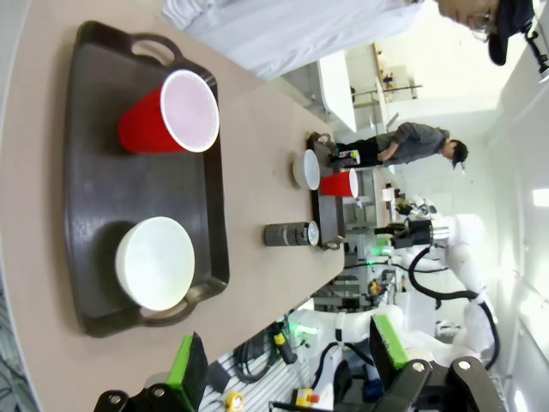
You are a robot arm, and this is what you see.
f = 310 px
Q: Now find how far the white bowl at [156, 262] is from the black can at [291, 234]. Answer in inches. Tell me briefly.
A: I'd say 13.6 inches.
Q: Determine whether the white bowl at [156, 262] is located at a distance greater than 30 inches from the camera. (yes/no)
A: no
Q: At what distance from the camera does the spot at [495, 257] appear (inches)? Tell me briefly.
A: Somewhere near 155.5 inches.
Q: From the camera, how far is the black can at [291, 234] (inches)? Tell me briefly.
A: The camera is 26.0 inches from the black can at [291, 234].
Q: So how far away from us is the spot at [65, 142] in this picture (inches)? Tell me briefly.
A: Depth: 11.6 inches.
Q: Need to know if the spot at [389, 73] is further from the camera than the spot at [99, 342]. (yes/no)
A: yes
Q: The spot at [238, 272] or the spot at [421, 115], farther from camera? Tell me briefly.
A: I think the spot at [421, 115].
